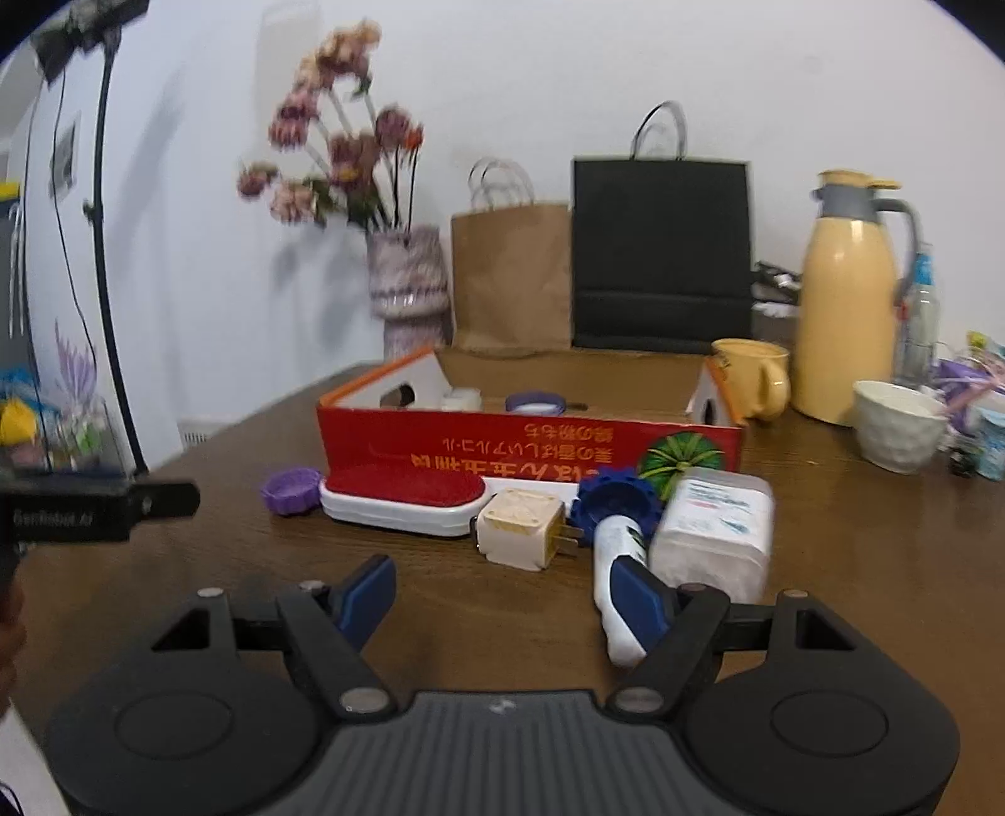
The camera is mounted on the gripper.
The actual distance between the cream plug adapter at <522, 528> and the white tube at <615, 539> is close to 5.3 centimeters.
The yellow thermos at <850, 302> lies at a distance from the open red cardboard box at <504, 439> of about 42.5 centimeters.
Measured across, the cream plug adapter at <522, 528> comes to 6.3 centimeters.
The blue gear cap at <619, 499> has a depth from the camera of 26.6 centimeters.
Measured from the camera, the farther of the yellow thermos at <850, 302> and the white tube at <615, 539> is the yellow thermos.
